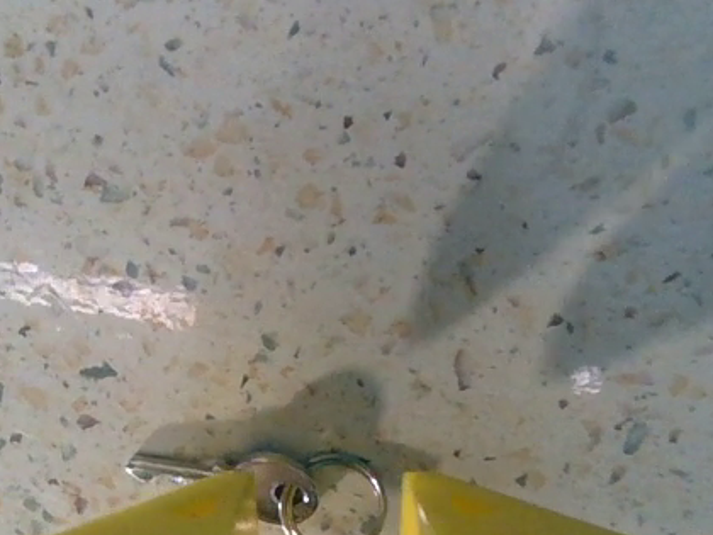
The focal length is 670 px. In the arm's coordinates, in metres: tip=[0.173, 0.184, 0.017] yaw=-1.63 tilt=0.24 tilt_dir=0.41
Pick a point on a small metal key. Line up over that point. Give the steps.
Small metal key: at (275, 471)
Where the gripper would land: (333, 471)
Gap right in the image ≈ -0.008 m
Gap up in the image ≈ 0.000 m
Image right, in the arm's axes = (cos(yaw), sin(yaw)) = (cos(-1.63), sin(-1.63)) = (-0.059, -0.998)
Image up, in the arm's axes = (-sin(yaw), cos(yaw)) = (0.998, -0.059)
Move = gap right * image right + gap up * image up = -0.008 * (-0.059, -0.998) + 0.000 * (0.998, -0.059) = (0.000, 0.008) m
New position = tip + move = (0.173, 0.184) + (0.000, 0.008) = (0.173, 0.192) m
Distance to move = sqrt(0.000^2 + 0.008^2) = 0.008 m
Lined up to begin with (within 0.02 m)? 0.008 < 0.02, so yes
